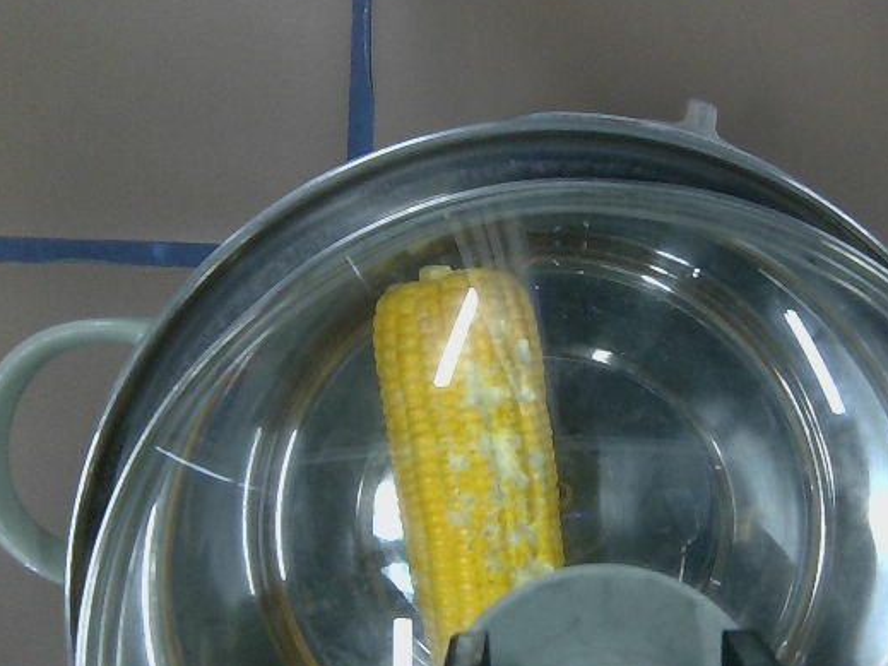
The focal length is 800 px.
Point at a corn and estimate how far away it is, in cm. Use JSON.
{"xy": [457, 336], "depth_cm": 22.9}
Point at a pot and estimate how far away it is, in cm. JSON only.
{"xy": [784, 439], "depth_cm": 26.4}
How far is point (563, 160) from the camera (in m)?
0.19
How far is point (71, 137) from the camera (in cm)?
31.5
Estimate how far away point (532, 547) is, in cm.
23.8
